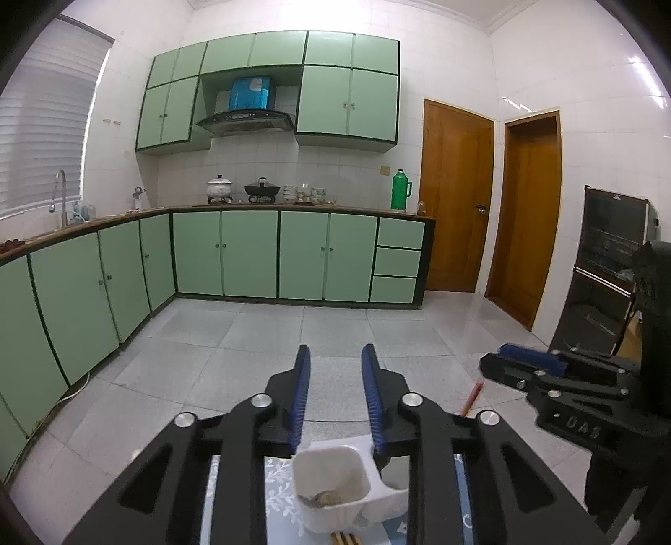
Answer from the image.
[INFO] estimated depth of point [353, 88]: 1.55 meters
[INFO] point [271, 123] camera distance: 1.76 meters
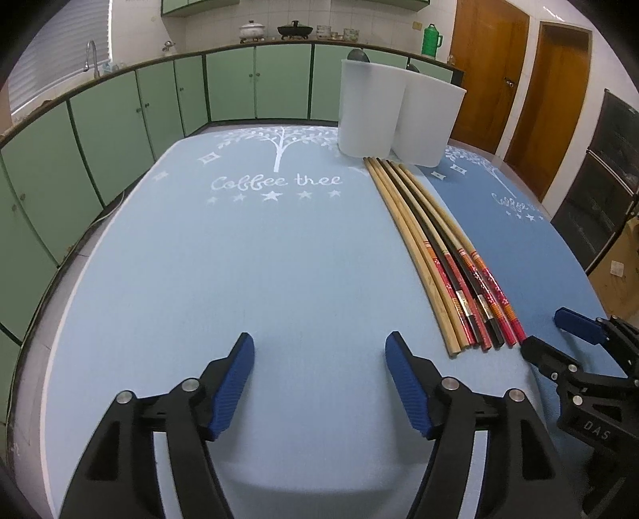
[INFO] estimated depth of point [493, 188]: 0.28 meters
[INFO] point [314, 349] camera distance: 0.12 meters
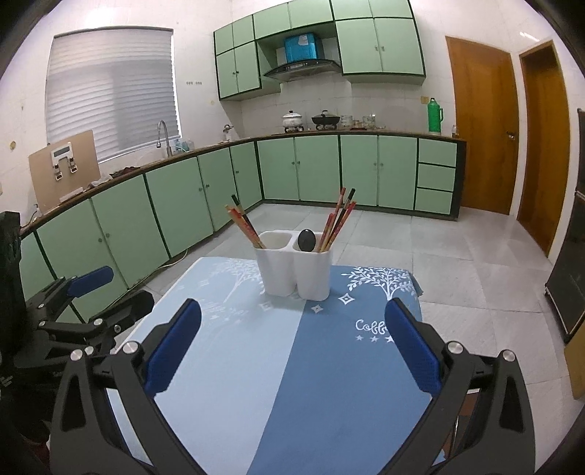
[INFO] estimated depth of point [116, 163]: 1.39 meters
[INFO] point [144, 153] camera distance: 1.63 meters
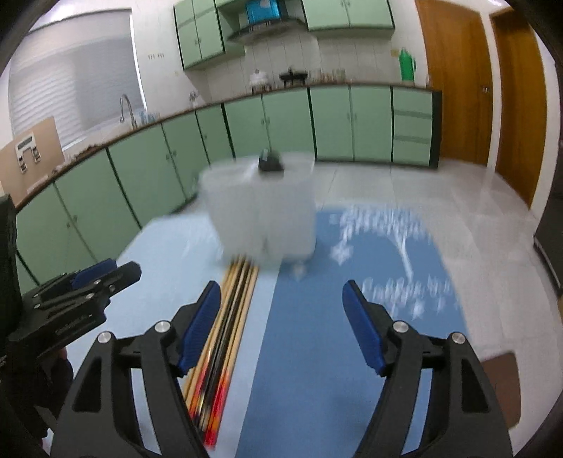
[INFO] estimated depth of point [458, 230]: 0.95 meters
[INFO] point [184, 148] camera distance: 1.57 meters
